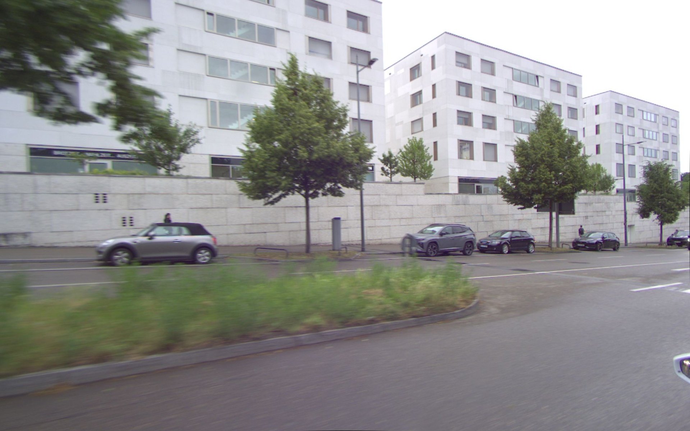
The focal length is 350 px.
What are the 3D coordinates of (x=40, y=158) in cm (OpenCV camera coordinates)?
(-1722, -324, 1985)

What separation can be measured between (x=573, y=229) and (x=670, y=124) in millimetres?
46945

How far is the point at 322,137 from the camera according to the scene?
1432 centimetres

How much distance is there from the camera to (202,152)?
24.1 meters

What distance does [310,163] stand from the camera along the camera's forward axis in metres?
14.5

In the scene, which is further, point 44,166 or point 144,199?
point 44,166

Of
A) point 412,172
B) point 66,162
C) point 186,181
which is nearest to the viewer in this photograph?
point 186,181

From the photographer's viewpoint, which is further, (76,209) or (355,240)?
(355,240)

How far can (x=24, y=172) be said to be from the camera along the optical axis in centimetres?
1580

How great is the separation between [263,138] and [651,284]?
14366 millimetres

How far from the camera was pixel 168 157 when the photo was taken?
1915 centimetres

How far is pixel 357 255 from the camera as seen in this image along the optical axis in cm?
1650

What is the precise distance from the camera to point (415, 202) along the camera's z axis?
27.3m

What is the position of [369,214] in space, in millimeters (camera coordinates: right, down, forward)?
(1591, -263, 25209)

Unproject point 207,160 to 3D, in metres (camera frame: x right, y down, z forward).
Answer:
(-9.64, -3.79, 24.25)

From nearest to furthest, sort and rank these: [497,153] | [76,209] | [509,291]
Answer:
[509,291]
[76,209]
[497,153]

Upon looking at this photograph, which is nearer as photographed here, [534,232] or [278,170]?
[278,170]

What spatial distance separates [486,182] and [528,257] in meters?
22.5

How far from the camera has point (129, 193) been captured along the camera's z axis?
1778cm

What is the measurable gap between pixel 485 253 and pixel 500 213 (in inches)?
546

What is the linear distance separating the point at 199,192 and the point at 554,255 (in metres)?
19.8

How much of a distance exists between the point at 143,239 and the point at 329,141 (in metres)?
7.59

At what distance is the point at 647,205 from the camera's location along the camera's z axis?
35037mm
